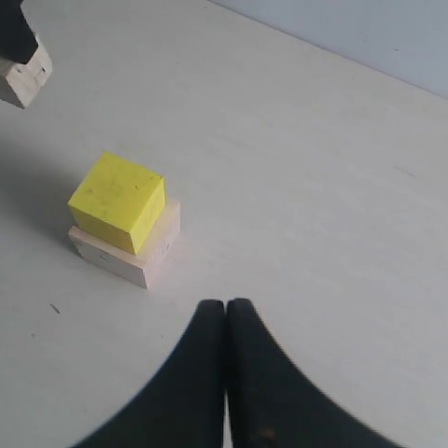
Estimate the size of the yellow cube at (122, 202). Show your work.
True size ≈ 7.7 cm
Endpoints: (81, 182), (156, 219)
Apparent size = sqrt((156 - 81)^2 + (219 - 182)^2) = 84 px
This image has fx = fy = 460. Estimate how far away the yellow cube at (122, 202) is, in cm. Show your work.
Distance from the camera = focal length * true size / apparent size = 460 * 7.7 / 84 = 42.2 cm
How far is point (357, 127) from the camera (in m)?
0.619
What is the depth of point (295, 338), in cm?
49.3
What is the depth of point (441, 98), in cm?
65.0
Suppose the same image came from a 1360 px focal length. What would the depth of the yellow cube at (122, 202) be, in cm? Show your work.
Distance from the camera = focal length * true size / apparent size = 1360 * 7.7 / 84 = 124.7 cm
